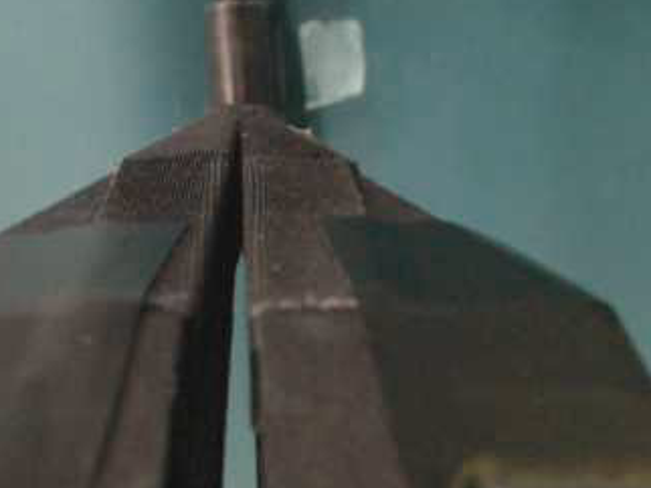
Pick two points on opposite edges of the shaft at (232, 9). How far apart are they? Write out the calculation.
Real size ≈ 1.3 cm
Opposite edges: (206, 11), (273, 8)
Size in pixels = sqrt((273 - 206)^2 + (11 - 8)^2) = 67 px
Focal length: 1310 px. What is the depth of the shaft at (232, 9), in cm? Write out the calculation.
Distance = focal length * real size / size in pixels = 1310 * 1.3 / 67 = 25.4 cm
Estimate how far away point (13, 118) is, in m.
0.265
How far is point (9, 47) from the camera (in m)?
0.265
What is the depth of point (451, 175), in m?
0.262
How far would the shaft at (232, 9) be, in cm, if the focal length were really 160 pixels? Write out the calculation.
Distance = focal length * real size / size in pixels = 160 * 1.3 / 67 = 3.1 cm
